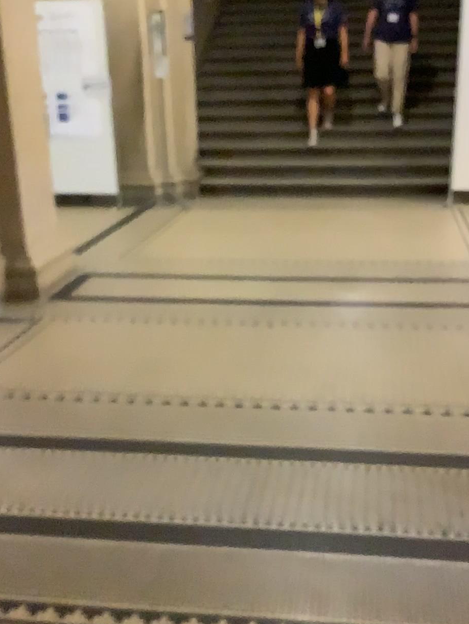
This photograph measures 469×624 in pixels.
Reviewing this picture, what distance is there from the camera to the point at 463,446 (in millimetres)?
3114

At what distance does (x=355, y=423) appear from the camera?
334 cm

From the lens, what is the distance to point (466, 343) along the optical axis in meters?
4.23

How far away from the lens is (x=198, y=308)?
4895mm

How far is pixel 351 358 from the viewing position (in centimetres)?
405

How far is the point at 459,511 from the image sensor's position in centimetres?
266

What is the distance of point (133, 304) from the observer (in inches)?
196

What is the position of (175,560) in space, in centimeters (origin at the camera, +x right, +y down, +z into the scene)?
(-18, 74, 243)

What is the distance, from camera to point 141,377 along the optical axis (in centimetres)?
388

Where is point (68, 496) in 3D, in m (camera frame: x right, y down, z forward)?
(-0.57, 0.64, 2.84)

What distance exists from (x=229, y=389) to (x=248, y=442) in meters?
0.55

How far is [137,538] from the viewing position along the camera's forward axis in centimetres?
256

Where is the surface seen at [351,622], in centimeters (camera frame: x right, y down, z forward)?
(31, 82, 213)
